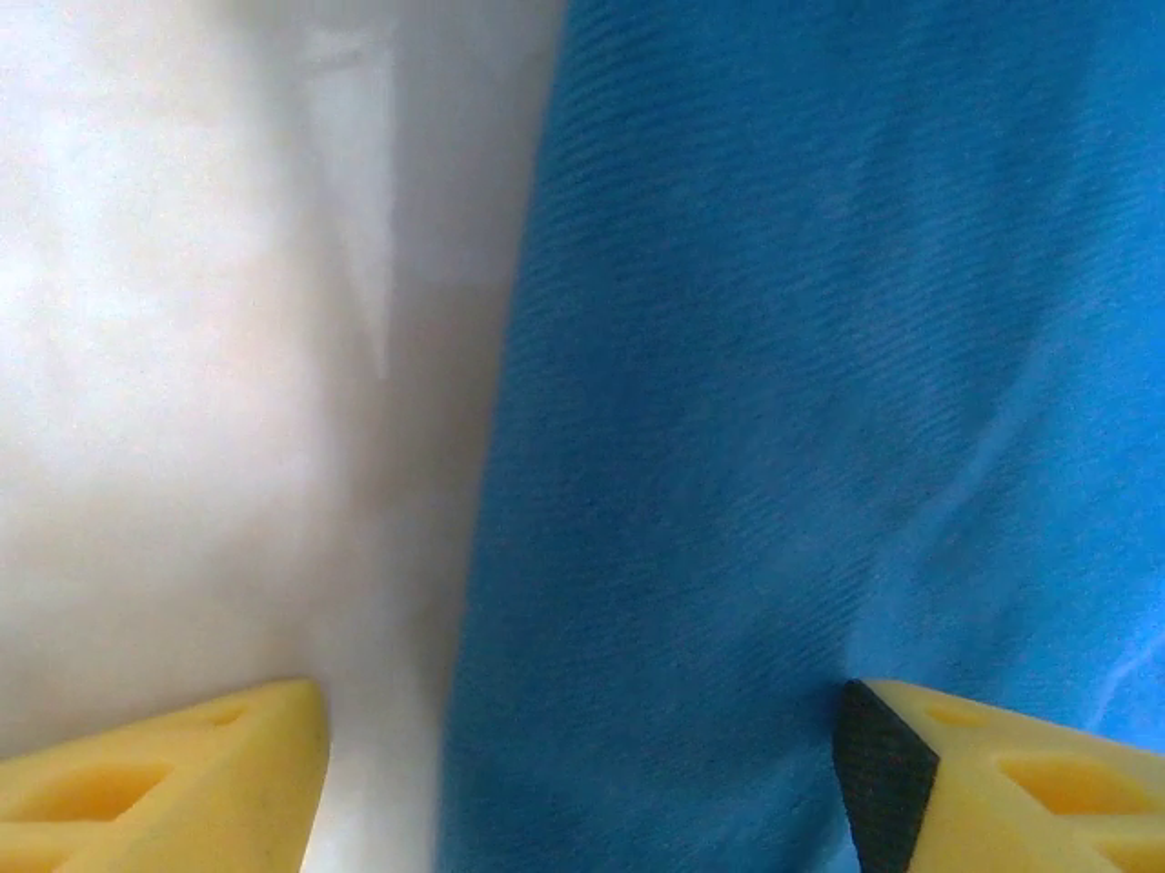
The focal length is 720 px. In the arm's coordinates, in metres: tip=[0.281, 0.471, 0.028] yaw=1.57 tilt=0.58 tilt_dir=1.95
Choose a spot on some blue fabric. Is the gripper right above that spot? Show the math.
Blue fabric: at (830, 408)
Spot straight below the gripper: (575, 702)
Offset right in the picture ≈ 0.035 m
Offset up in the picture ≈ 0.038 m
Picture right, in the arm's axes = (cos(yaw), sin(yaw)) = (cos(1.57), sin(1.57)) = (0.001, 1.000)
Picture up, in the arm's axes = (-sin(yaw), cos(yaw)) = (-1.000, 0.001)
Move = offset right × picture right + offset up × picture up = 0.035 × (0.001, 1.000) + 0.038 × (-1.000, 0.001) = (-0.038, 0.035) m
Goal = tip + move = (0.281, 0.471) + (-0.038, 0.035) = (0.243, 0.506) m
Length of the move = √((-0.038)² + 0.035²) = 0.052 m
Lined up (within 0.02 m)? 0.052 ≥ 0.02, so no
